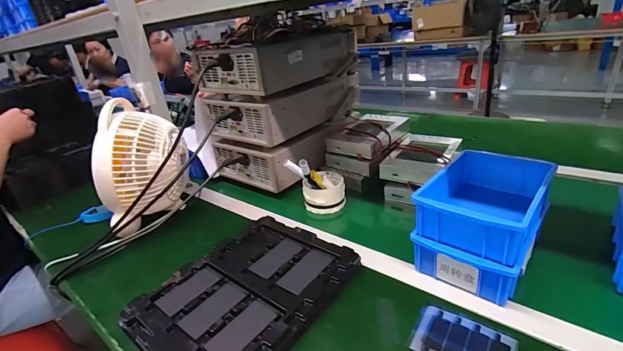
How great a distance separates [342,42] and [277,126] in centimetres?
29.3

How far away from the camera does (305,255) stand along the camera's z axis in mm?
516

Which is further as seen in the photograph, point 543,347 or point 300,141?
point 300,141

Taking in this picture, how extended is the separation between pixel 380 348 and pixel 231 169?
1.866ft

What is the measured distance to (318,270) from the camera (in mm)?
483

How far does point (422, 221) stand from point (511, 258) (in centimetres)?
11.0

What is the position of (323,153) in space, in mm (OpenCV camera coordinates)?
(29, -53, 792)

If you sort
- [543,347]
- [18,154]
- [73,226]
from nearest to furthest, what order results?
[543,347]
[73,226]
[18,154]

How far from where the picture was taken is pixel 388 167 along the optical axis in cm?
67.8

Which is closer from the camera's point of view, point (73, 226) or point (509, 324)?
point (509, 324)

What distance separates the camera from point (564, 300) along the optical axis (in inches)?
22.47

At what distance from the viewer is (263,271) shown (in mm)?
496

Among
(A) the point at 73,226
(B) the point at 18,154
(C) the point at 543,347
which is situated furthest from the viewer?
(B) the point at 18,154

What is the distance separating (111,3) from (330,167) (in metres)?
0.57

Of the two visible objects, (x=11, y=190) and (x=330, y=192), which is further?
(x=11, y=190)

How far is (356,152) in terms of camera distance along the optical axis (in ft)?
2.40

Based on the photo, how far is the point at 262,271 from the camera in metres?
0.49

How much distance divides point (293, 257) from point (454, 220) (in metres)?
0.24

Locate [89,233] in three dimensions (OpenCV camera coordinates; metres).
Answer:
(-0.493, 0.128, 0.729)

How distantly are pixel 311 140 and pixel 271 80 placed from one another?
0.600ft

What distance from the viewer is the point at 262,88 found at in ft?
2.10

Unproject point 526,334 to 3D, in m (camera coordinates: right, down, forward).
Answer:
(0.248, 0.184, 0.379)

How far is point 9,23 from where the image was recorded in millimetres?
1716
